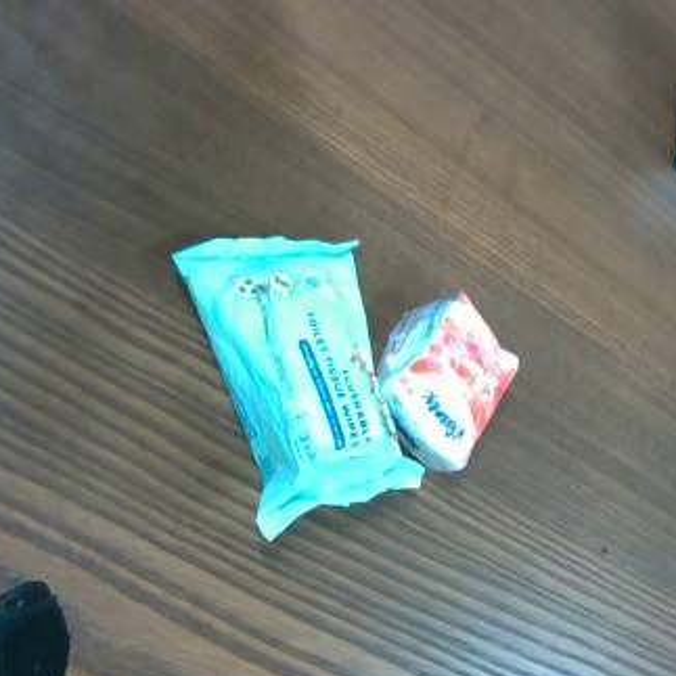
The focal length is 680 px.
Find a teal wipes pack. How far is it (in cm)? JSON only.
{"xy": [275, 285], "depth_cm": 28.5}
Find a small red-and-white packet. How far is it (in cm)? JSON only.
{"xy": [446, 367], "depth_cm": 31.4}
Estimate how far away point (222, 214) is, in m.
0.312
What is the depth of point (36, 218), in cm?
26.9
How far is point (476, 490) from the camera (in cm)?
34.7
